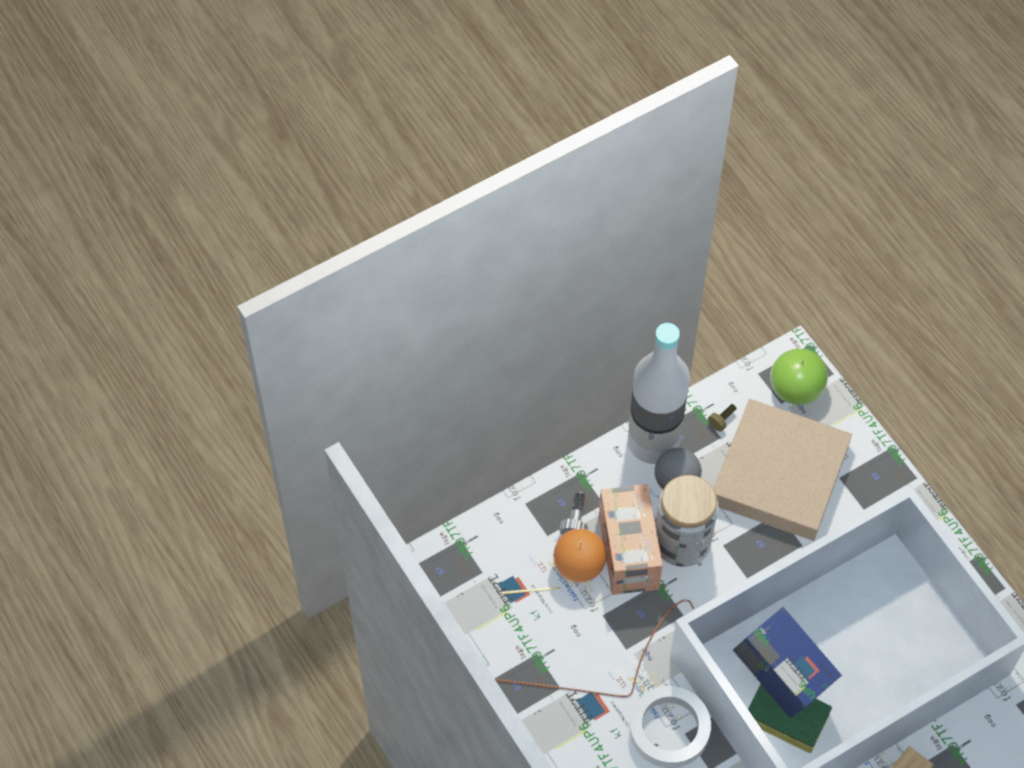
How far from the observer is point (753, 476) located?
2965mm

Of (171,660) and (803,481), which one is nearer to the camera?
(803,481)

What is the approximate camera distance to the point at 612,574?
9.438 feet

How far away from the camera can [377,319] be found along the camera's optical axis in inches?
114.88

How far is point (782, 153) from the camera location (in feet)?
13.307

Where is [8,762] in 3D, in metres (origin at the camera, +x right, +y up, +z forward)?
(-0.822, -0.618, 3.455)

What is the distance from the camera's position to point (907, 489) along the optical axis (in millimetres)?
2863

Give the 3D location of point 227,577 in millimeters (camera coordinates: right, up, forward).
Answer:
(-486, -331, 3618)

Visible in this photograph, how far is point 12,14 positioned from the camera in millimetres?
4218

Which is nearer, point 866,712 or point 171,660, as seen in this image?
point 866,712

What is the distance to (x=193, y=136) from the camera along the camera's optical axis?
4072mm

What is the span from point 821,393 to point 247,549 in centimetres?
112.2

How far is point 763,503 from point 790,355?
0.226 m

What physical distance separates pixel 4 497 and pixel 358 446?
833 millimetres

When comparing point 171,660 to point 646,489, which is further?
point 171,660

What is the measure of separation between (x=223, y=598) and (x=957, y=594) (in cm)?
131.9

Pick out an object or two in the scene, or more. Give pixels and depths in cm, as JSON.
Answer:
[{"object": "bottle", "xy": [658, 398], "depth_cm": 285.2}, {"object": "sponge", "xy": [786, 727], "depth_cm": 278.9}]

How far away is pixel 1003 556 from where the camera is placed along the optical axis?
11.946 feet
